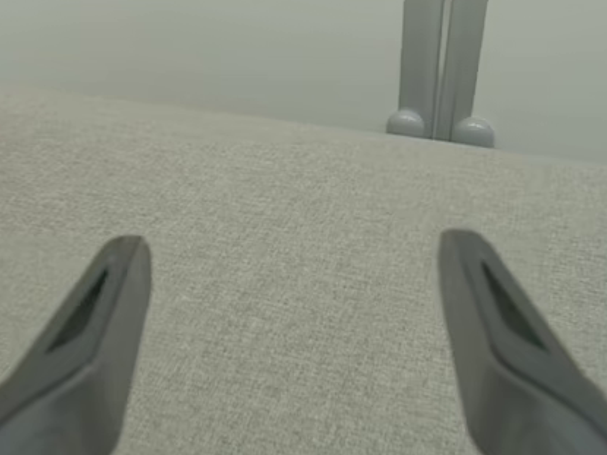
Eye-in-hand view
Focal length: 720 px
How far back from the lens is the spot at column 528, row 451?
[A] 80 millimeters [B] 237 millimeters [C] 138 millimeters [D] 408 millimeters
[A]
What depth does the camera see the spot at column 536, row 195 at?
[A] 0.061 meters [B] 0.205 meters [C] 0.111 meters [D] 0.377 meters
[D]
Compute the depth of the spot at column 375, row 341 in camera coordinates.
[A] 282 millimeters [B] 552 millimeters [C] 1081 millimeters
[A]
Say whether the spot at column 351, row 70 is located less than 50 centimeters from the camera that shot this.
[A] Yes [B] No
[B]
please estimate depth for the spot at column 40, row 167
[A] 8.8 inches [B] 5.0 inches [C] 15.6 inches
[C]
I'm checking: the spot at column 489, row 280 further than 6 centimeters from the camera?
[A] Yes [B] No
[A]
